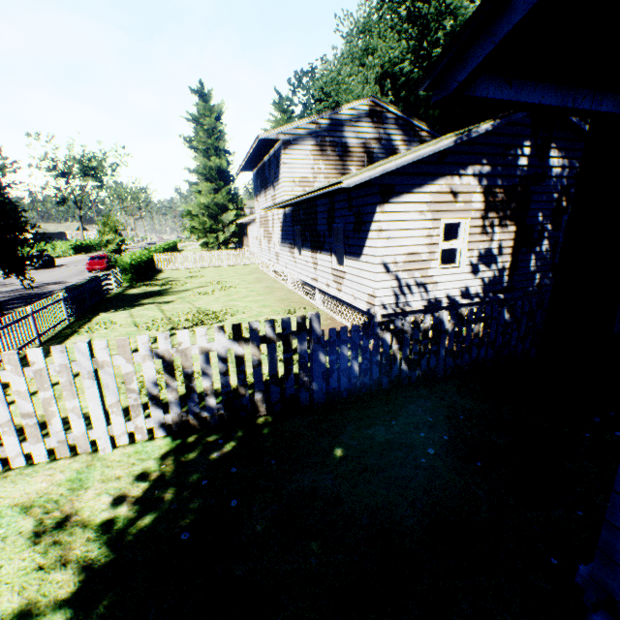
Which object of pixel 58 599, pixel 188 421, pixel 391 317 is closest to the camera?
pixel 58 599

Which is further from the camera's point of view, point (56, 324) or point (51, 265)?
point (51, 265)

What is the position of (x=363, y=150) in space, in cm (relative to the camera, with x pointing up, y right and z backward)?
(921, 311, -1792)

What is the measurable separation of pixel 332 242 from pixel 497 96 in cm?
922

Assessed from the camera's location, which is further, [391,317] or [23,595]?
[391,317]

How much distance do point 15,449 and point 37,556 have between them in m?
1.93

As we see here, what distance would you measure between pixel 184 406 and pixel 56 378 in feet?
13.6

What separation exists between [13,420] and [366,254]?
8222 millimetres

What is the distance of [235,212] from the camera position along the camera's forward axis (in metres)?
44.2

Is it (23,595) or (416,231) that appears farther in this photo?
(416,231)

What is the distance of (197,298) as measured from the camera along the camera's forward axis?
16672mm

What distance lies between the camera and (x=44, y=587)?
3.22 meters

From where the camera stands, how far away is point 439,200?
28.8ft

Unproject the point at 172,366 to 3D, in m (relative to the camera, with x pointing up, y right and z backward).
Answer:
(-0.95, -2.29, -5.17)

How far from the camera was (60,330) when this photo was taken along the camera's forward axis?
468 inches

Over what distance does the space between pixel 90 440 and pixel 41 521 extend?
1256 mm

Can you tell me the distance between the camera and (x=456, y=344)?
7.10m

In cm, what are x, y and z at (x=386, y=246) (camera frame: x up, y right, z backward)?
(176, 211, -860)

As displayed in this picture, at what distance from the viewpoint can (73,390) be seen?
478cm

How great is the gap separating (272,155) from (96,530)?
62.1 ft

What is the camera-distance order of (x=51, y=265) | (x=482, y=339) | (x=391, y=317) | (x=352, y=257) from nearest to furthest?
(x=482, y=339) < (x=391, y=317) < (x=352, y=257) < (x=51, y=265)

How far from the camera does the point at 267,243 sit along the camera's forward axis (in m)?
23.0

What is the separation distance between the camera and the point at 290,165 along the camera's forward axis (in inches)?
663
